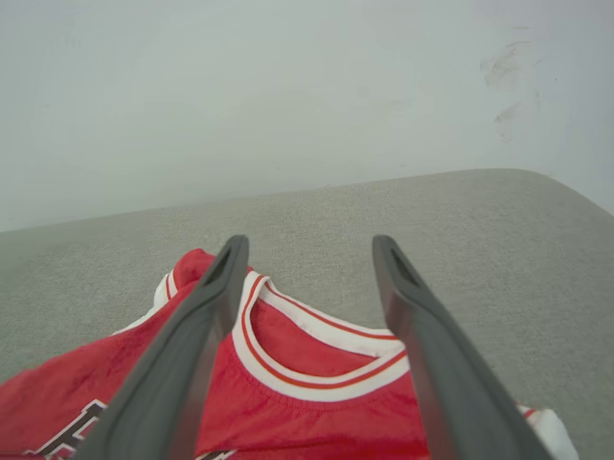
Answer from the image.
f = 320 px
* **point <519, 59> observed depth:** 51.6 centimeters
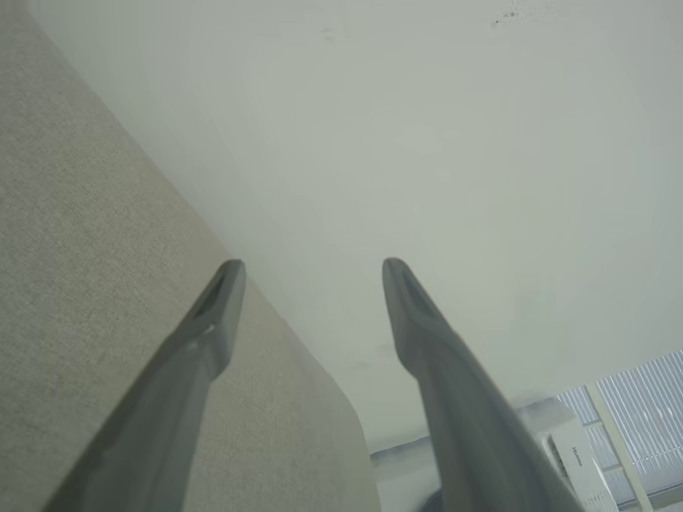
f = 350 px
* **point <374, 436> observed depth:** 120.3 centimeters
